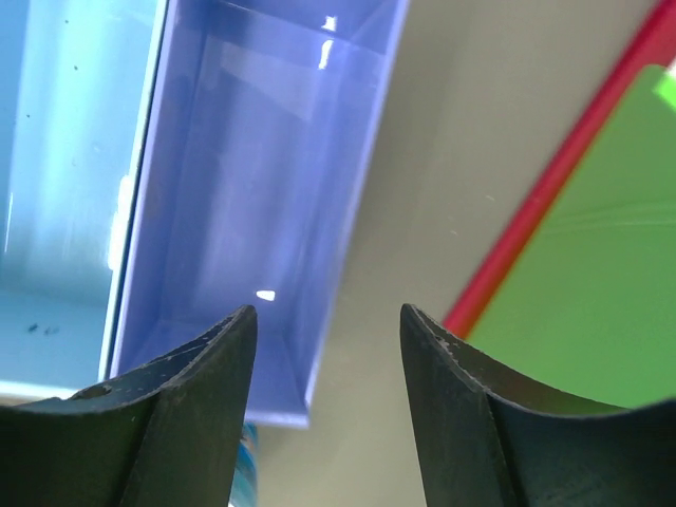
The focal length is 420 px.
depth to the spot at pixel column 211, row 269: 217mm
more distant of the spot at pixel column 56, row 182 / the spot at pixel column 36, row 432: the spot at pixel column 56, row 182
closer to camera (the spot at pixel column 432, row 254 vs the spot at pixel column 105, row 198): the spot at pixel column 105, row 198
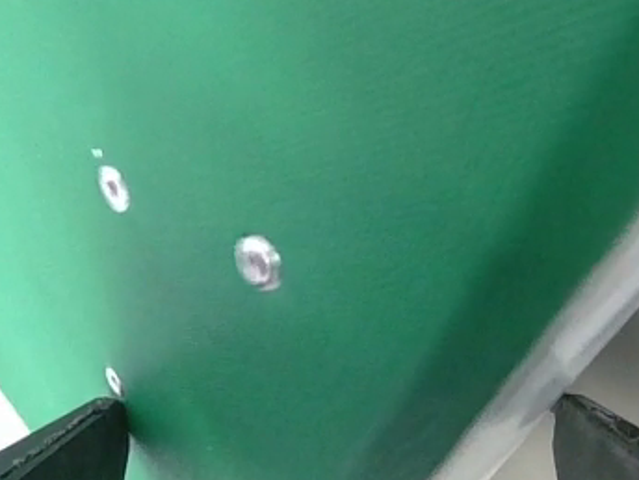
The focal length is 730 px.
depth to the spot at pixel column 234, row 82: 89mm
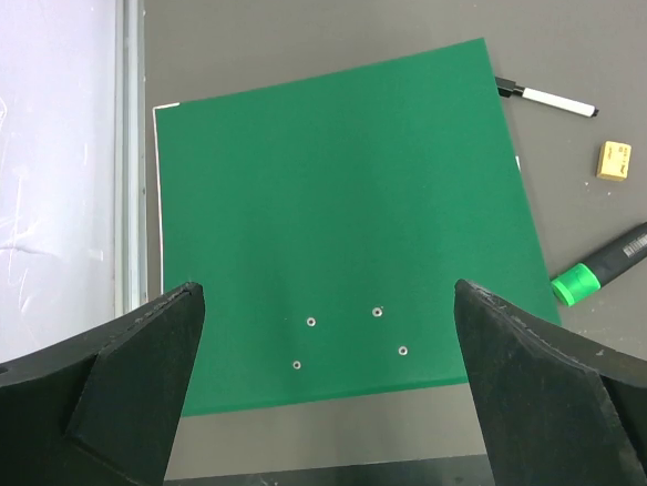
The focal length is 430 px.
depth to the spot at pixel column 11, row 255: 381mm
